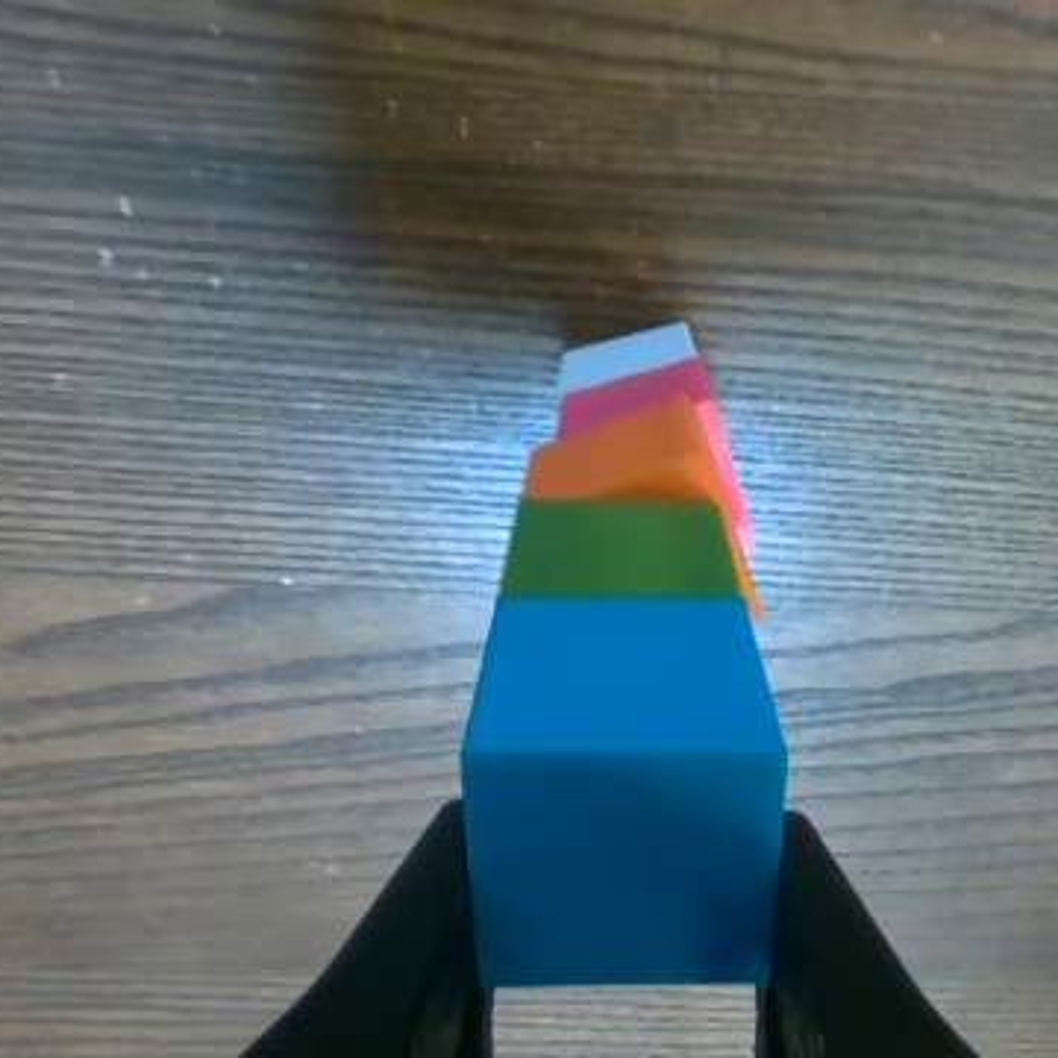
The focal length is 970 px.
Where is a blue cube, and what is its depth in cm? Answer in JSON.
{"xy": [621, 750], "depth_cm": 7.5}
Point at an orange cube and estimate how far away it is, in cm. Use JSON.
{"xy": [642, 456], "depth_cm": 12.6}
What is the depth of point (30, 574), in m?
0.207
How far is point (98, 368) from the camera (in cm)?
18.9
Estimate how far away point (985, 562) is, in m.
0.214
